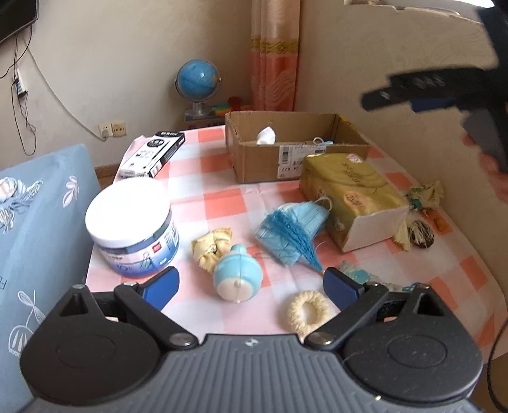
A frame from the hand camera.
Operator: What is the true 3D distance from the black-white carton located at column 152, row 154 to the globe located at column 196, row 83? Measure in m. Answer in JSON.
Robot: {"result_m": 0.725}
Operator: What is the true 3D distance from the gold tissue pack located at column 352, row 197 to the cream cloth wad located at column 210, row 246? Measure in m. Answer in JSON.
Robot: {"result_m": 0.166}
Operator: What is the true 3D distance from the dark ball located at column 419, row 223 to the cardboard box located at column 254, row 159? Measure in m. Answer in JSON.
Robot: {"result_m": 0.261}
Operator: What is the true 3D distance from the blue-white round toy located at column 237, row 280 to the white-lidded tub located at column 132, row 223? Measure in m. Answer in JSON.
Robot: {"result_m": 0.113}
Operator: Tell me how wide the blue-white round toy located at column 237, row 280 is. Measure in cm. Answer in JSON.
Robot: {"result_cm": 4.7}
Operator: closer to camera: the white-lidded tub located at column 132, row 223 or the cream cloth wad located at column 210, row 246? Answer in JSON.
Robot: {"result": "white-lidded tub"}
